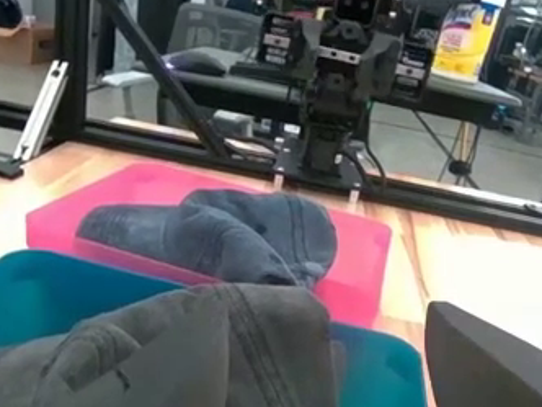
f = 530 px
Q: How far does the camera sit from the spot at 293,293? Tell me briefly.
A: I'd say 265 mm.
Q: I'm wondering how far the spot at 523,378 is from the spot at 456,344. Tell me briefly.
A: About 19 mm, straight-line.
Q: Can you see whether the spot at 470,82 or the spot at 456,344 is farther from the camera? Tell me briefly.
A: The spot at 470,82 is further away.
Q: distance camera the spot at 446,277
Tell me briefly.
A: It's about 554 mm away.
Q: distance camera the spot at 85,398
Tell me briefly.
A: Roughly 64 mm from the viewpoint.
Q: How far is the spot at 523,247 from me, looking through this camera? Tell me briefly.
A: 675 mm.
